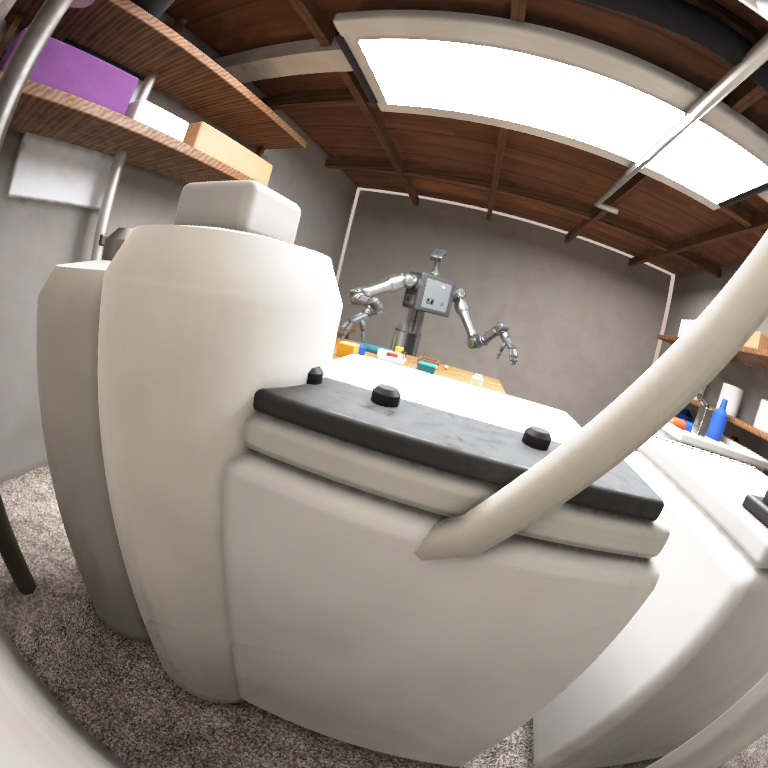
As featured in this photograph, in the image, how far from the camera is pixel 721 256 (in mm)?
2289

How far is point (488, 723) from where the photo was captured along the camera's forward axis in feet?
1.52

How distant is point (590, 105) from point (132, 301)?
2.05m

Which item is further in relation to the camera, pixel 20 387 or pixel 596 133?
pixel 596 133

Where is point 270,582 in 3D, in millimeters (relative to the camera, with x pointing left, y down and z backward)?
(187, 327, -488)

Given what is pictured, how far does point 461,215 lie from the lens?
14.162ft

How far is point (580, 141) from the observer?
155.0 centimetres

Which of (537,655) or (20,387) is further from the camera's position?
(20,387)

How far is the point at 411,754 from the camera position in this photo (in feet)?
1.81

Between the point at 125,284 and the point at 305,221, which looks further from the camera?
the point at 305,221

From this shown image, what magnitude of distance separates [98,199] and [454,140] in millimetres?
2703

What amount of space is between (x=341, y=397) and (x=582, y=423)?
4.92 meters

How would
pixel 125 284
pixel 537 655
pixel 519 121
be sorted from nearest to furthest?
1. pixel 125 284
2. pixel 537 655
3. pixel 519 121

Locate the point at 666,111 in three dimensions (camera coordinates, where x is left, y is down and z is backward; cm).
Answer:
(-133.2, -128.5, -87.8)

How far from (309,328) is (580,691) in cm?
115.4

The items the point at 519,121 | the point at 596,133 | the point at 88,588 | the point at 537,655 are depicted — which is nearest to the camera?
the point at 537,655

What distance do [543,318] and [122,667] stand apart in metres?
5.08

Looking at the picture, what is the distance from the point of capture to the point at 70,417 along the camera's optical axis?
1.699 feet

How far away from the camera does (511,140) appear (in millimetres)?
2172

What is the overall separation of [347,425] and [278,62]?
225.6 cm

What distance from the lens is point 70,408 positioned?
51.3 cm

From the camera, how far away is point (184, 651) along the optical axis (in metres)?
0.55

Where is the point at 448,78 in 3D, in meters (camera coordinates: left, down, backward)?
(-0.343, -1.625, -1.325)
